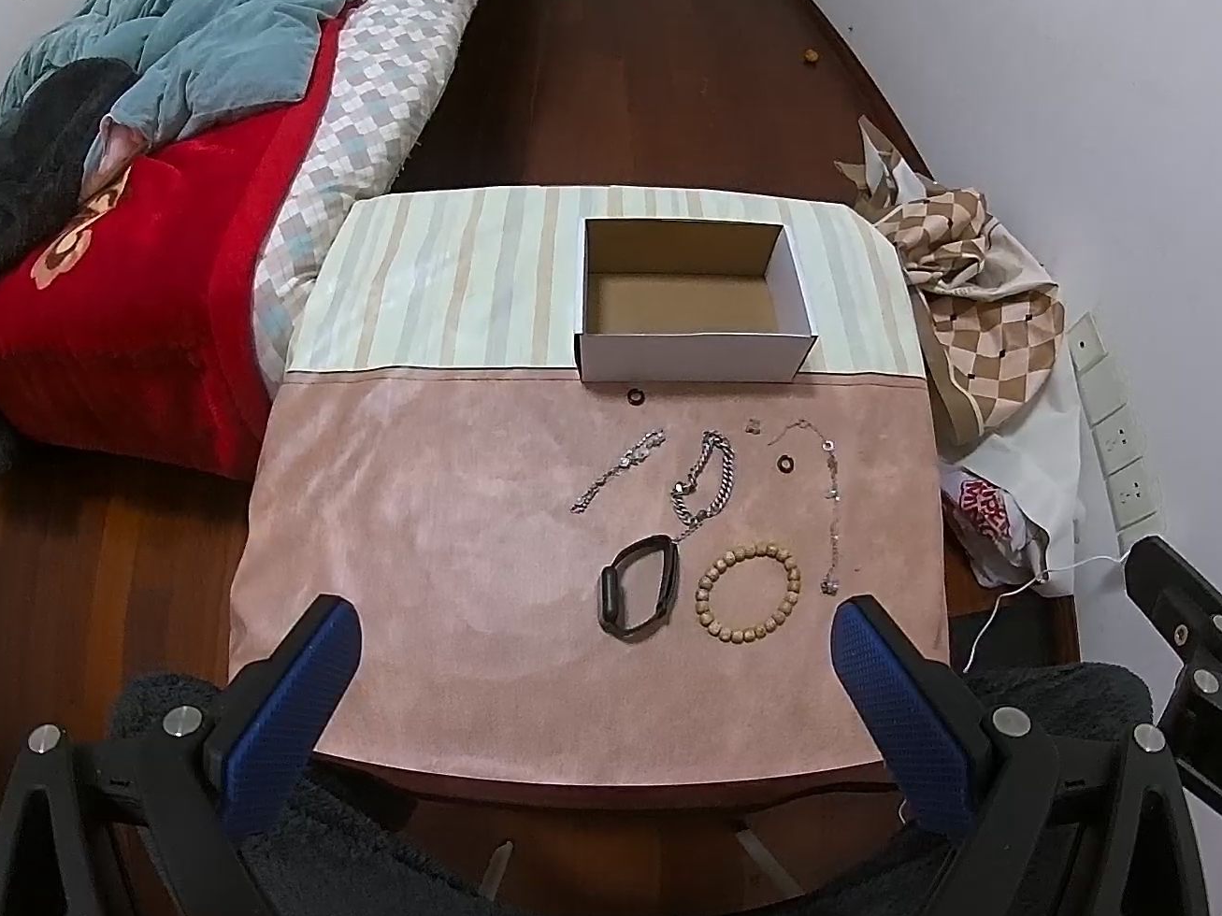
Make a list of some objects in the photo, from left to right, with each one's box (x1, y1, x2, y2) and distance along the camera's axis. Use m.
- white cardboard box: [575, 218, 815, 382]; 0.497 m
- brown checkered bag: [838, 119, 1065, 448]; 0.756 m

